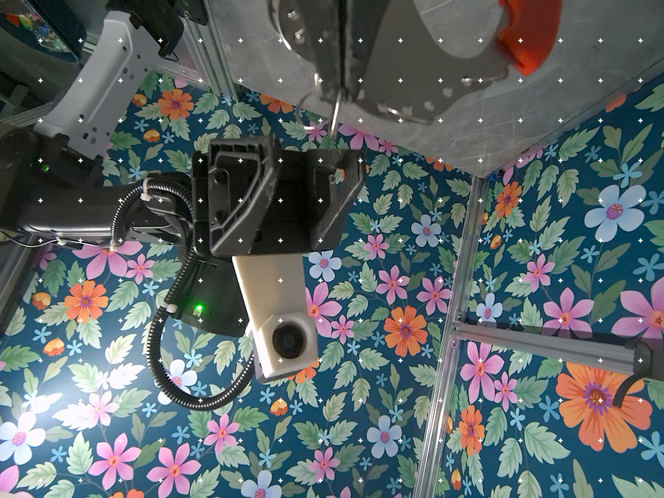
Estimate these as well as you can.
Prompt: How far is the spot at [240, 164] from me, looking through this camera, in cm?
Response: 17.3 centimetres

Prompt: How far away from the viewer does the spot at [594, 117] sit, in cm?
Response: 49.6 centimetres

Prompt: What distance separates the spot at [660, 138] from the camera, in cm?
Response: 38.4 centimetres

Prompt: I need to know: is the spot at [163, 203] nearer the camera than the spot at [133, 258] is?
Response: yes

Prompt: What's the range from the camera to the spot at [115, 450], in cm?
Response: 61.1 centimetres

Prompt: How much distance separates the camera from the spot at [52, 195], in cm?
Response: 33.2 centimetres

